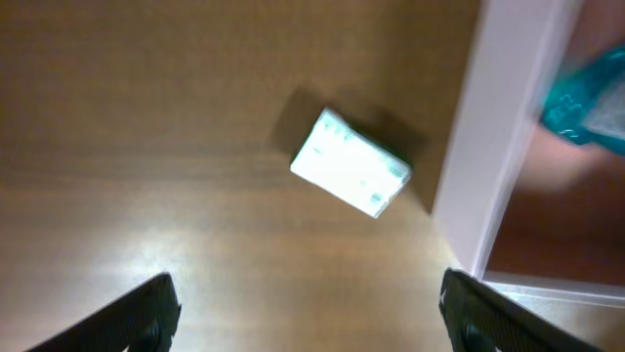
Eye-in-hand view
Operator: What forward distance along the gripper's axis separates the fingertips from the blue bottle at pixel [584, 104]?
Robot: 15.9 cm
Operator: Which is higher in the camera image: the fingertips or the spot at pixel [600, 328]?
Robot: the fingertips
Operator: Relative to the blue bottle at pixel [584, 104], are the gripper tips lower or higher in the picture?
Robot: lower
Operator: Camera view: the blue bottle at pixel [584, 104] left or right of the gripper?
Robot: right
